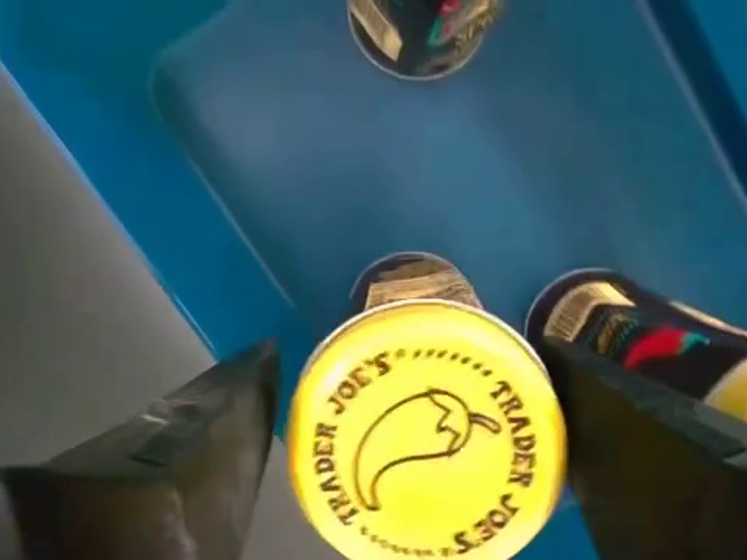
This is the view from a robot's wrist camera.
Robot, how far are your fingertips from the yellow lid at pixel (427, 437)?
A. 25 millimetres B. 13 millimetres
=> A.
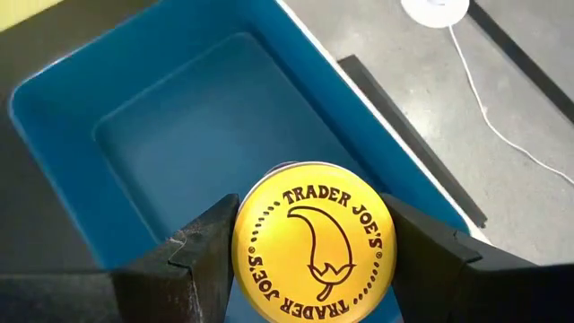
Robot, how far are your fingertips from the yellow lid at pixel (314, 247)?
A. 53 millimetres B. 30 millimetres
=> B.
